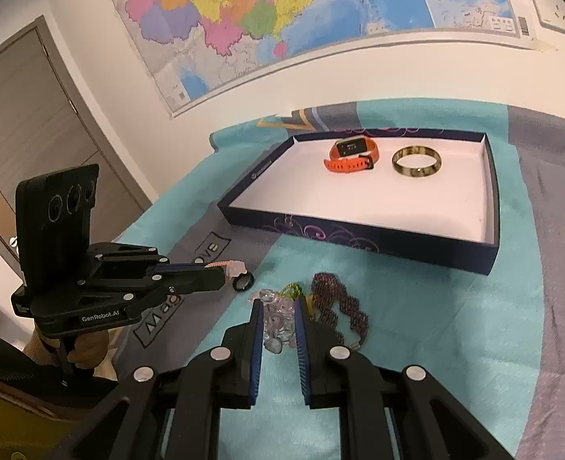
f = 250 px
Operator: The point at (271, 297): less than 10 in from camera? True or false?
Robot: True.
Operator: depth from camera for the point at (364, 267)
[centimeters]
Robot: About 19.3 cm.
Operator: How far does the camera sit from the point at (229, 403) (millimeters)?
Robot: About 64 mm.
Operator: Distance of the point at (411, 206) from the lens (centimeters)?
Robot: About 21.8 cm.
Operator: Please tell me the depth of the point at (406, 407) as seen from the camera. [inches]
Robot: About 2.2 in.
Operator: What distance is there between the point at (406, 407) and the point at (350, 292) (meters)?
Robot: About 0.128 m.
